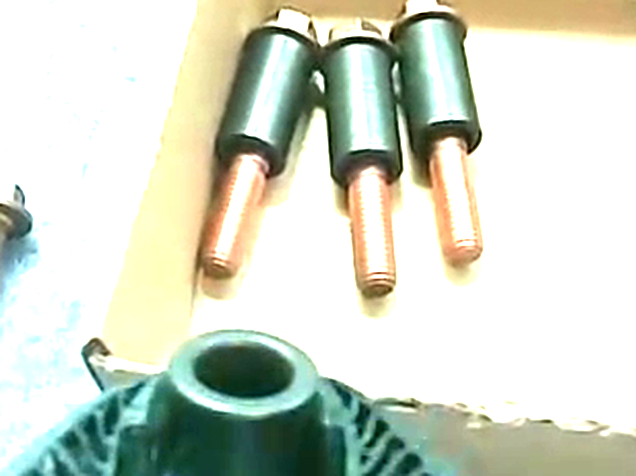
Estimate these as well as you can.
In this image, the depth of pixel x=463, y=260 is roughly 8.7 inches.
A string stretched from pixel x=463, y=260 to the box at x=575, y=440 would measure 2.7 inches.
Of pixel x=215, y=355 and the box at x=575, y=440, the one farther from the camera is the box at x=575, y=440.
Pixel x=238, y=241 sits 8.6 inches from the camera.
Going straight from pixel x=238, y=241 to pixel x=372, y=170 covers 1.5 inches.
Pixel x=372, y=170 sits 8.9 inches from the camera.
